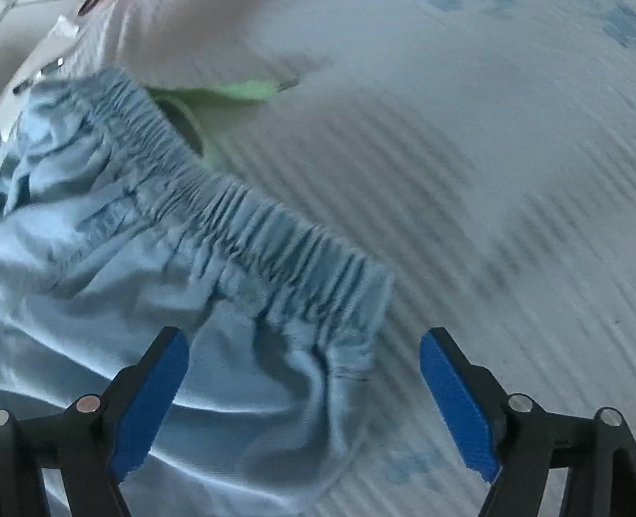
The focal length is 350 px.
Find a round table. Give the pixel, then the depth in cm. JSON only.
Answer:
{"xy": [539, 165], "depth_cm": 13.1}

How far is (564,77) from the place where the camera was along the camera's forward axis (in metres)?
0.13

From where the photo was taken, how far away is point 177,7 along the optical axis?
0.24m

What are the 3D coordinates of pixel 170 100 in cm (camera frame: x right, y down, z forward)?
(-9.4, -10.0, 19.3)

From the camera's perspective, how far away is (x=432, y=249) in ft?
0.46

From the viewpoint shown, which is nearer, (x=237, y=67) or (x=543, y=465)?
(x=543, y=465)

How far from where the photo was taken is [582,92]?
128mm

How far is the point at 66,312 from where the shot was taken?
15.5 cm

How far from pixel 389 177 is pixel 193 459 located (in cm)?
15.5

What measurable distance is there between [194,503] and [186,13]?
1.171ft

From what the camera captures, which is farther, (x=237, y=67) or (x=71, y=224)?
(x=237, y=67)

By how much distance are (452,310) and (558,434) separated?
7.5 cm

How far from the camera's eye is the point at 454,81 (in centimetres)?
15.1

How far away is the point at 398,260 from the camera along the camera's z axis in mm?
144

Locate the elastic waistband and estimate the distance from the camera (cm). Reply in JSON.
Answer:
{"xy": [255, 218], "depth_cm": 14.8}

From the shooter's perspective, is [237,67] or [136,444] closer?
[136,444]

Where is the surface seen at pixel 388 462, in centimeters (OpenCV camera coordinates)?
(3.0, 8.7, 12.8)

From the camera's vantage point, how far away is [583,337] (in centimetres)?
11.3

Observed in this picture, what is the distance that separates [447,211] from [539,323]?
0.204 ft
